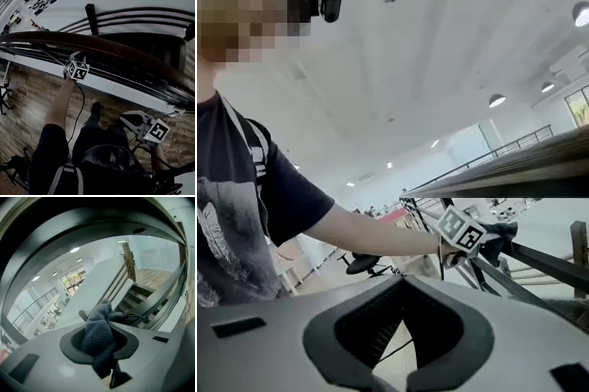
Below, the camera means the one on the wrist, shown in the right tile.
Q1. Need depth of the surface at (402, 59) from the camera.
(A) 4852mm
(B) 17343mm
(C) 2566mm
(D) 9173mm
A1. C

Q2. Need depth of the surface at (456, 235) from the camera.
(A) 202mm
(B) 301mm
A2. B

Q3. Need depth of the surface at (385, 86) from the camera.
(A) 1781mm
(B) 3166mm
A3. B

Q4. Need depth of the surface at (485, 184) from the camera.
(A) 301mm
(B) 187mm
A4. A

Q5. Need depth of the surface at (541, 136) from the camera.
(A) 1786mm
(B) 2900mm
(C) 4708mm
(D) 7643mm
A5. C

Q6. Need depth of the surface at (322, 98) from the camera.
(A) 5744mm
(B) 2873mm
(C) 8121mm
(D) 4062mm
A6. B

